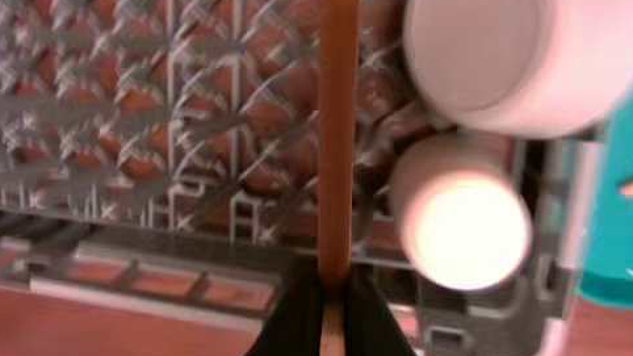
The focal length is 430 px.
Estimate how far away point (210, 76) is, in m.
0.32
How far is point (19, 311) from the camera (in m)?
0.42
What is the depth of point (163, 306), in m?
0.26
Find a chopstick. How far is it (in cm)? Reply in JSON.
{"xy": [336, 71], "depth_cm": 7.7}
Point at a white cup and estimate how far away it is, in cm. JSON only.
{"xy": [460, 227], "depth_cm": 19.5}
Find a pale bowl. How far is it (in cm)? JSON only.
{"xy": [515, 19], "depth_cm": 17.7}
